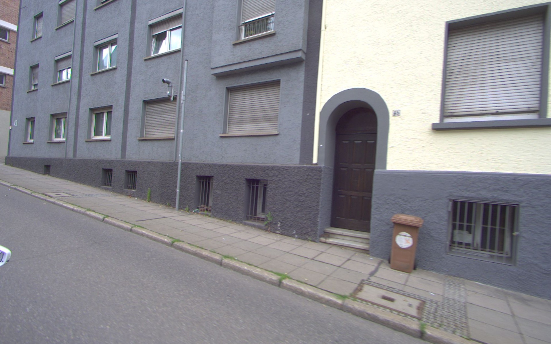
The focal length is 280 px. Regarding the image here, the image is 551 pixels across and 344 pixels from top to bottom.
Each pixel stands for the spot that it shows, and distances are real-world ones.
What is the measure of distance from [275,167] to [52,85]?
13368mm

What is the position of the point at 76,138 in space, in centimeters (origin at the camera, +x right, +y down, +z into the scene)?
(-853, -170, 1207)

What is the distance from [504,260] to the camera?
475 centimetres

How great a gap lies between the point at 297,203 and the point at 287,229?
626 millimetres

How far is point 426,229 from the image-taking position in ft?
16.6

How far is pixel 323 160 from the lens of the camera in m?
6.20

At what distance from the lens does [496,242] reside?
5.14 metres

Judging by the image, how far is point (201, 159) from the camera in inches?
322

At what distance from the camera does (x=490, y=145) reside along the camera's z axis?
471cm

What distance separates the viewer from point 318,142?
6.28m

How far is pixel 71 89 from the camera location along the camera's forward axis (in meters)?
12.5

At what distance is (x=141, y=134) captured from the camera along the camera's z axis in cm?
977

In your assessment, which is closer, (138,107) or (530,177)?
(530,177)

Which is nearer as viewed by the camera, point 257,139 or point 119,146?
point 257,139

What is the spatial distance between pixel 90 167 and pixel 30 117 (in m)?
7.10

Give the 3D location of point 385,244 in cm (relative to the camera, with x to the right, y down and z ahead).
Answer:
(207, 119, 538)

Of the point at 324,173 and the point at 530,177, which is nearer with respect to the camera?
the point at 530,177

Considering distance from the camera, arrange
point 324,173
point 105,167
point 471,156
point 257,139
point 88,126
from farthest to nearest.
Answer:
point 88,126
point 105,167
point 257,139
point 324,173
point 471,156

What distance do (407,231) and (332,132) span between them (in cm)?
274

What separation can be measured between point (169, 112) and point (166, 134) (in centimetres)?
72

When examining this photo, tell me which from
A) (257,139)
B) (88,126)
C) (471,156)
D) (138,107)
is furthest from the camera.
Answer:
(88,126)

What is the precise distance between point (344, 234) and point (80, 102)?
12.2 meters

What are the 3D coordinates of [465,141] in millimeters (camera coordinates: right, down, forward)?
(3274, -637, 4907)
